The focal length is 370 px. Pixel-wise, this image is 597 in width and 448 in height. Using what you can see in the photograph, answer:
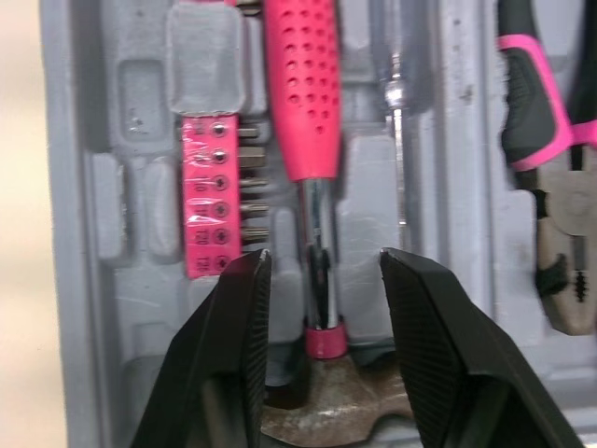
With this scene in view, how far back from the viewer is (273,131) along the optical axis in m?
0.113

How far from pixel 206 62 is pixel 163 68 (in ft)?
0.069

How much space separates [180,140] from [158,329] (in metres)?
0.056

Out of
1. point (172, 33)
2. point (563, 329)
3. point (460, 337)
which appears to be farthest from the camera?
point (563, 329)

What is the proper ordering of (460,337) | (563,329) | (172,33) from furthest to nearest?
(563,329) > (172,33) > (460,337)

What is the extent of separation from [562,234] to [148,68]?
14.3cm

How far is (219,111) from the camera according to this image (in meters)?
0.102

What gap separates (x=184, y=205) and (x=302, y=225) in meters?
0.035

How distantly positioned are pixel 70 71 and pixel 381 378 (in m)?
0.122

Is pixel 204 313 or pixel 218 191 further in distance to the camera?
pixel 218 191

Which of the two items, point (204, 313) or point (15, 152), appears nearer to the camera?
point (204, 313)

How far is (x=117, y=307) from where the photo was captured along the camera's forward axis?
4.19 inches

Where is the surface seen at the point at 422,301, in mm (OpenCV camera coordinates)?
(24, 15, 72)

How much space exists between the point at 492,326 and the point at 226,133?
0.265 feet

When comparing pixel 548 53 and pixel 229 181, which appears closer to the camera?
pixel 229 181

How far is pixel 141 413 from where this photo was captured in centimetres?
10.9

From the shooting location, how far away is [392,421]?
110mm

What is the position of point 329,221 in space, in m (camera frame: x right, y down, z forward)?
(0.009, -0.002, 0.108)

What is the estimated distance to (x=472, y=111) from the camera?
10.9 centimetres

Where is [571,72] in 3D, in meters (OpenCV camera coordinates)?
(0.097, -0.055, 0.128)

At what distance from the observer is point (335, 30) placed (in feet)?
0.361

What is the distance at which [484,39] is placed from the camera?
0.110 metres

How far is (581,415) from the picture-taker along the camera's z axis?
0.119 meters
